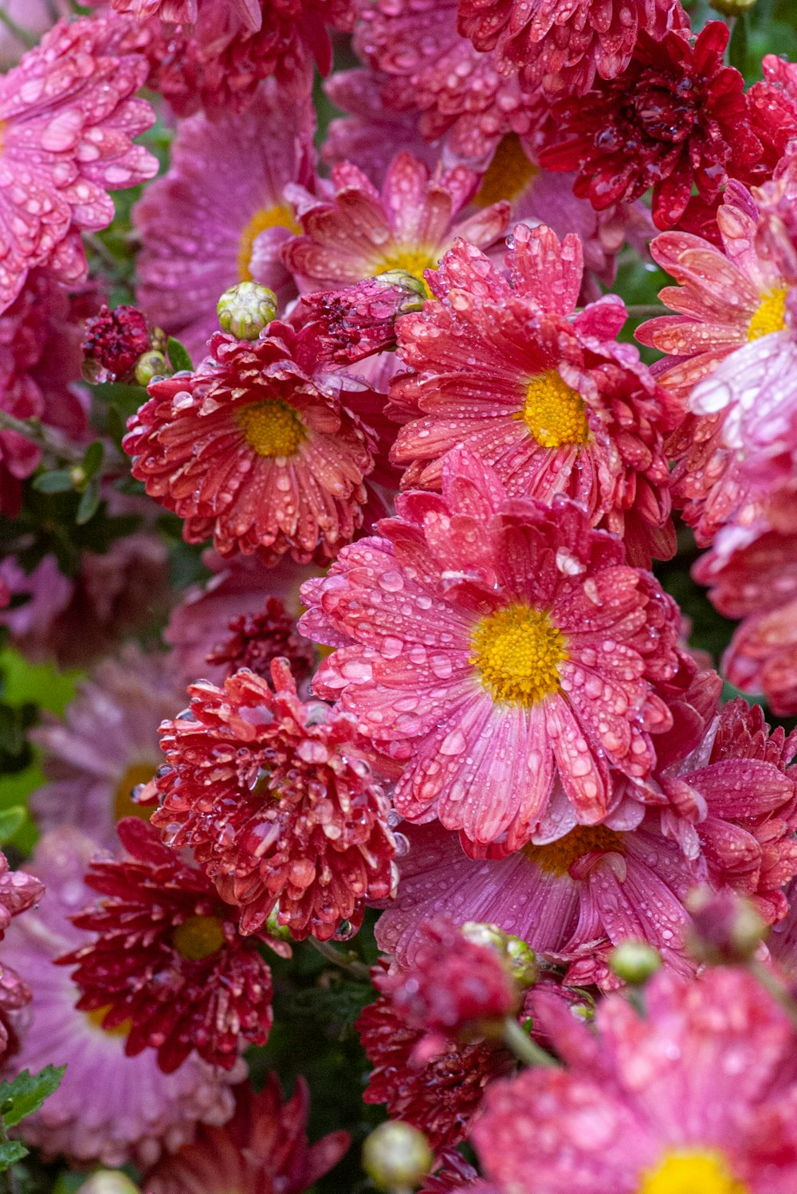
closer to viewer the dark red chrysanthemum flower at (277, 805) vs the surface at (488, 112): The dark red chrysanthemum flower at (277, 805)
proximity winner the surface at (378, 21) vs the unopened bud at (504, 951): The unopened bud at (504, 951)
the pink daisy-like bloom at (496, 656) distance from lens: 0.309 metres
